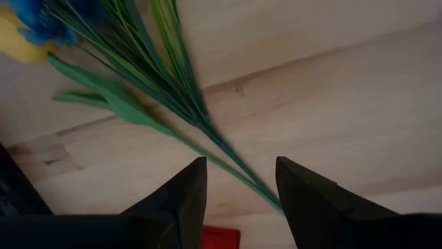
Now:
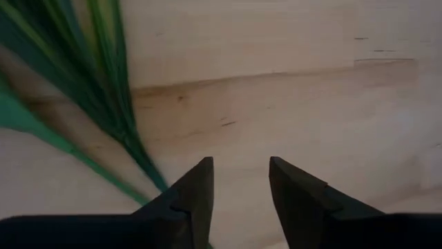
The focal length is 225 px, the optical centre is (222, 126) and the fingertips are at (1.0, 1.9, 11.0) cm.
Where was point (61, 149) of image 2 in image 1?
[166, 133]
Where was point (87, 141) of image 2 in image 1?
[180, 127]
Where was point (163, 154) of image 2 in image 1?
[229, 132]
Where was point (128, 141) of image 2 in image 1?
[203, 126]
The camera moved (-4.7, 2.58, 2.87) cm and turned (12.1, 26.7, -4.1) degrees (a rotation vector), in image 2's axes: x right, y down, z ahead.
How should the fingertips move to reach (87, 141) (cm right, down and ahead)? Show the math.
Match in image 1: (180, 127)
Lens distortion: small
Without the rotation = (180, 127) rotated by (-12.1, -26.7, 4.1) degrees = (45, 174)
Disparity in x = 45 - 87 = -42 px
Pixels from centre = 45 - 222 = -177 px
Depth = (focal length * move right - pixels from centre * move ahead) / disparity = (225 * (-4.7) - (-177) * 2.87) / (-42) = (-1057.5 - (-507.99)) / (-42) = -549.51 / (-42) = 13.1 cm
Right of the camera = (x - centre x) * depth / focal length = (87 - 222) * 13.1 / 225 = -7.9 cm
Down from the camera = (y - centre y) * depth / focal length = (141 - 126) * 13.1 / 225 = 0.9 cm
From the fingertips = (right, down, depth) - fingertips = (-7.9, 0.9, 13.1) - (1.0, 1.9, 11.0) = (-8.9, -1.0, 2.1) cm
Between the fingers? no
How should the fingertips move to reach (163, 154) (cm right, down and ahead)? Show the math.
Match in image 1: (229, 132)
Lens distortion: small
Without the rotation = (229, 132) rotated by (-12.1, -26.7, 4.1) degrees = (113, 181)
Disparity in x = 113 - 163 = -50 px
Pixels from centre = 113 - 222 = -109 px
Depth = (focal length * move right - pixels from centre * move ahead) / disparity = (225 * (-4.7) - (-109) * 2.87) / (-50) = (-1057.5 - (-312.83)) / (-50) = -744.67 / (-50) = 14.9 cm
Right of the camera = (x - centre x) * depth / focal length = (163 - 222) * 14.9 / 225 = -3.9 cm
Down from the camera = (y - centre y) * depth / focal length = (154 - 126) * 14.9 / 225 = 1.9 cm
From the fingertips = (right, down, depth) - fingertips = (-3.9, 1.9, 14.9) - (1.0, 1.9, 11.0) = (-4.9, 0.0, 3.9) cm
Between the fingers? no
